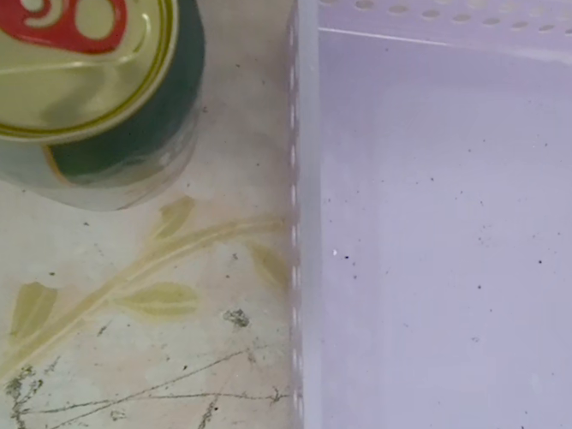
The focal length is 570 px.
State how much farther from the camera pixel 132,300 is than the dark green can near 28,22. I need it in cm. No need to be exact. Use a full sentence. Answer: The offset in depth of pixel 132,300 relative to the dark green can near 28,22 is 11 centimeters.
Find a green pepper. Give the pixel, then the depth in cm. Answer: I can't spot any green pepper.
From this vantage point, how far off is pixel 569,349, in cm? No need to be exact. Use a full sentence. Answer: Measured from the camera, pixel 569,349 is 26 centimeters away.
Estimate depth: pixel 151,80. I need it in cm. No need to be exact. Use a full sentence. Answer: The depth of pixel 151,80 is 13 centimeters.
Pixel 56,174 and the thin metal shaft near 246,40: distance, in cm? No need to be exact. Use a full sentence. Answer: No thin metal shaft in view, so I can't say.
